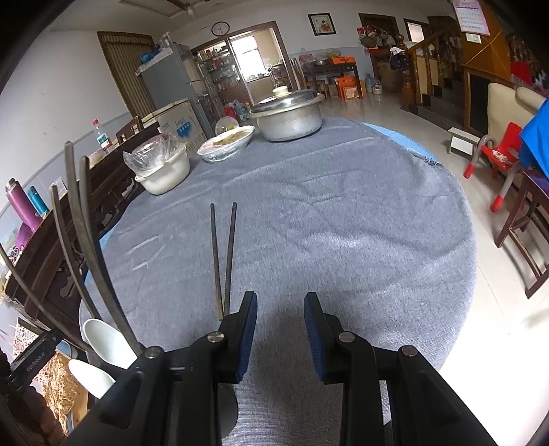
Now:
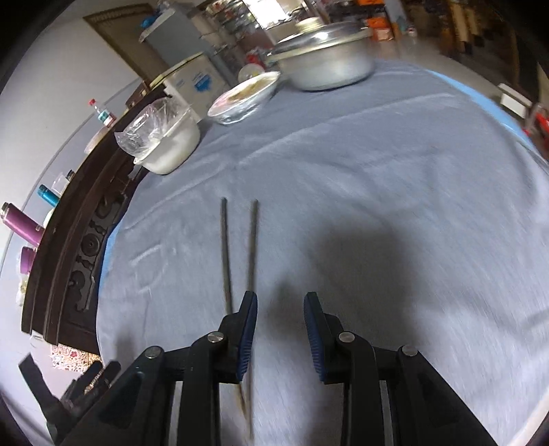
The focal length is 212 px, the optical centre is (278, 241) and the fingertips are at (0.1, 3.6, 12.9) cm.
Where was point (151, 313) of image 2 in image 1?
[146, 279]
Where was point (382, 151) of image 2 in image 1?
[315, 174]
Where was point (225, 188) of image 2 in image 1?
[213, 199]
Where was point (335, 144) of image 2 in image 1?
[287, 172]
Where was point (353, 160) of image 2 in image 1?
[297, 180]
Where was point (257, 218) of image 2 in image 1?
[236, 212]
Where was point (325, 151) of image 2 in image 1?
[280, 176]
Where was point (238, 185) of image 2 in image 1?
[223, 197]
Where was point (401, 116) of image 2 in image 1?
[332, 154]
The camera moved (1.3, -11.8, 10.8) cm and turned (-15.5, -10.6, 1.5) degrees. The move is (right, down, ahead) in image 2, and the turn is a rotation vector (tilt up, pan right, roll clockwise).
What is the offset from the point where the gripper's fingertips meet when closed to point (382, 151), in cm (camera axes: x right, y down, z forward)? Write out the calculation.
Match in image 1: (315, 174)
Lens distortion: too large to triangulate
Depth: about 19.3 cm
Right of the camera: about 11.2 cm
Down from the camera: about -9.7 cm
From the fingertips = (right, down, depth) - fingertips = (11.2, -9.7, 19.3) - (0.1, 3.6, 12.9) = (11.1, -13.3, 6.4) cm
If I closed now, would that point be between the fingertips? no
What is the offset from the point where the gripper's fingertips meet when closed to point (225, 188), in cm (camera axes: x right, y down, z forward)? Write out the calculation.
Match in image 1: (213, 199)
Lens distortion: small
With the camera's turn undone = (213, 199) rotated by (15.5, 10.6, -1.5) degrees = (248, 139)
Parallax in y = 139 - 188 = -49 px
Pixels from centre = 139 - 241 = -102 px
Depth = (focal length * move down - pixels from centre * move ahead) / parallax = (212 * (-11.8) - (-102) * 10.8) / (-49) = (-2501.6 - (-1101.6)) / (-49) = -1400 / (-49) = 28.6 cm
Right of the camera: about -7.4 cm
Down from the camera: about -7.5 cm
From the fingertips = (right, down, depth) - fingertips = (-7.4, -7.5, 28.6) - (0.1, 3.6, 12.9) = (-7.5, -11.1, 15.7) cm
If I closed now, would that point be between the fingertips? no
